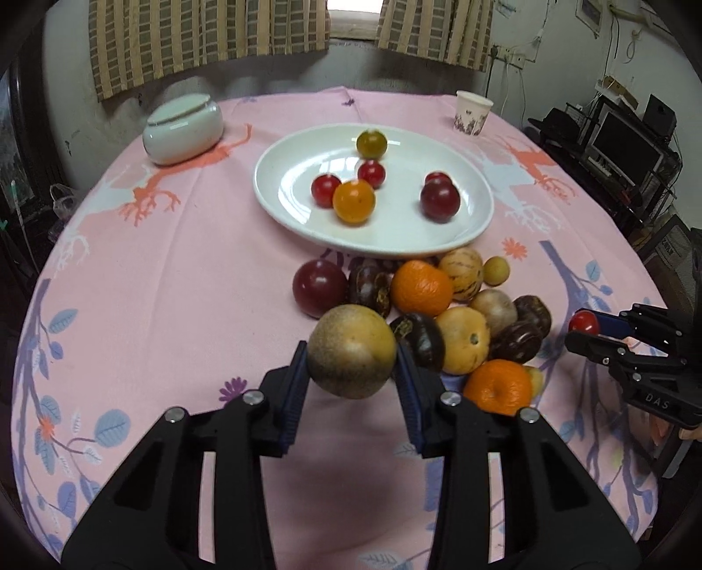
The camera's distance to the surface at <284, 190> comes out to 0.269 m.
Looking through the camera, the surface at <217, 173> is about 0.295 m away.
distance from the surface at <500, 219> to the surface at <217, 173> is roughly 0.356 m
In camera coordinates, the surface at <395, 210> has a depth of 0.265 m.
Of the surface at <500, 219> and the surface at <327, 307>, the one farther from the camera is the surface at <500, 219>.
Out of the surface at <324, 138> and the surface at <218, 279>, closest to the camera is the surface at <218, 279>.
